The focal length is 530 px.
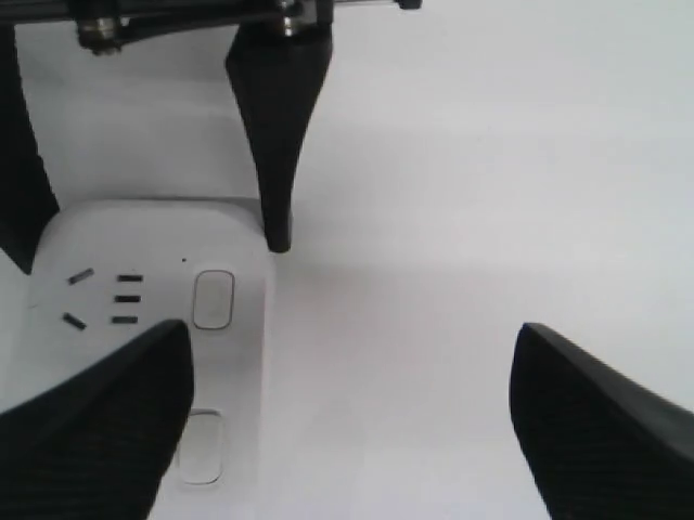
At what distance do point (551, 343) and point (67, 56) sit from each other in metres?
0.212

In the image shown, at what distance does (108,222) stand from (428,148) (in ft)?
0.395

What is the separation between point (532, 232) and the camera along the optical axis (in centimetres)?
20.5

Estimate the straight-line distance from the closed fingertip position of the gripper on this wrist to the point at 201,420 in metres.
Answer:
0.055

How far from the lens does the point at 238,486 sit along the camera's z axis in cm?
14.7

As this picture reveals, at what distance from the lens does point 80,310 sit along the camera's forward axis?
160mm

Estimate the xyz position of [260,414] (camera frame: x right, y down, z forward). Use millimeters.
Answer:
(-25, 51, 156)

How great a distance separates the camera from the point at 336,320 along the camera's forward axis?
19.1 cm

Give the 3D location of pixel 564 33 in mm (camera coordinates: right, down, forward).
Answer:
(94, -88, 233)

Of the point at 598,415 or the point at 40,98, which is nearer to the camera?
the point at 598,415

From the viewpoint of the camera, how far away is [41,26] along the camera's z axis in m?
0.222

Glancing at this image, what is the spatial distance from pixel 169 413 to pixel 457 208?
5.28 inches

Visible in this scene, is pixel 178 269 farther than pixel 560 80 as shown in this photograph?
No

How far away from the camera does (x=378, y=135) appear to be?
0.214 metres

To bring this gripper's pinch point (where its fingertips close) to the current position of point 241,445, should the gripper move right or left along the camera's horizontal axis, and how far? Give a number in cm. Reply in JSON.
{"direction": "left", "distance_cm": 3.1}

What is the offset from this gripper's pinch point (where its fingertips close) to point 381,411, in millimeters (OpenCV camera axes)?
(10, 26, 63)

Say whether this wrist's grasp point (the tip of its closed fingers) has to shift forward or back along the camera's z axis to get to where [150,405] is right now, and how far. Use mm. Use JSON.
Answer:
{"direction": "back", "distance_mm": 21}

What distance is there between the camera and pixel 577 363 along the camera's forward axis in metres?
0.097

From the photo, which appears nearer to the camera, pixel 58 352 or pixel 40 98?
pixel 58 352

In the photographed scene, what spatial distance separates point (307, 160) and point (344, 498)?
121 mm

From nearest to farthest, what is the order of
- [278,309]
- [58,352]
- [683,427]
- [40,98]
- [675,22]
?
[683,427]
[58,352]
[278,309]
[40,98]
[675,22]

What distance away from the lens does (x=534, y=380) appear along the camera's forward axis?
10.9cm

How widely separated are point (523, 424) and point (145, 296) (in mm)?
111

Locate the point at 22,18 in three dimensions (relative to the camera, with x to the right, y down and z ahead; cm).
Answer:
(-7.2, -4.9, 11.9)

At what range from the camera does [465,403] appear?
185 mm

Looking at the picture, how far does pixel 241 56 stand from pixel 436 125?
112 mm

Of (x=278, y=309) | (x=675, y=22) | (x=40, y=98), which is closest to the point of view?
(x=278, y=309)
